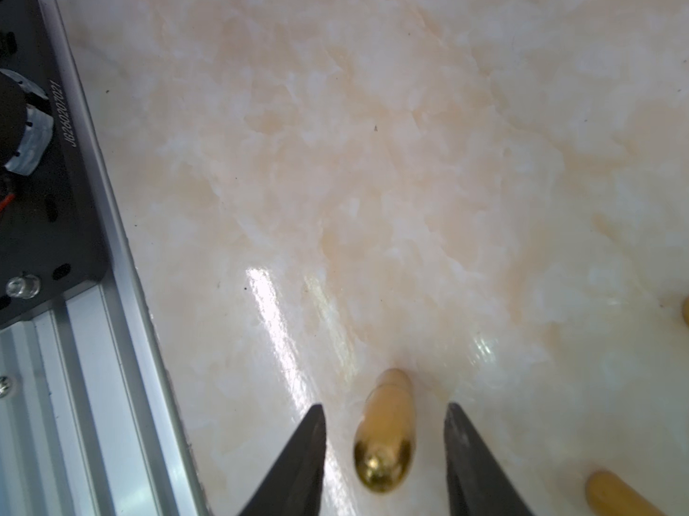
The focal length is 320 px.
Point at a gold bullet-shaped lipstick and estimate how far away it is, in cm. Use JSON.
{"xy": [385, 445], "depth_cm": 8.0}
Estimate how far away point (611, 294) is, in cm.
14.9
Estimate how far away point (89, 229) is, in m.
0.171
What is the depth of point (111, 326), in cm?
16.8
